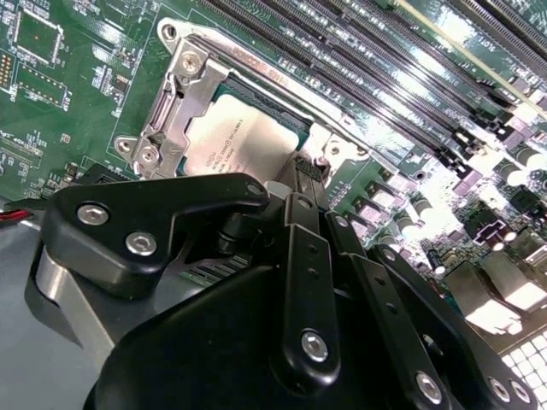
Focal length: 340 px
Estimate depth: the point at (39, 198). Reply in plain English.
About 17.5 centimeters from the camera.
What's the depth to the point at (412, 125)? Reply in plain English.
The depth is 14.5 centimeters.
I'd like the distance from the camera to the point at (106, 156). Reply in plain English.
Maybe 16.0 centimeters.
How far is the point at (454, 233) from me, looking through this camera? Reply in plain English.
About 17.6 centimeters.
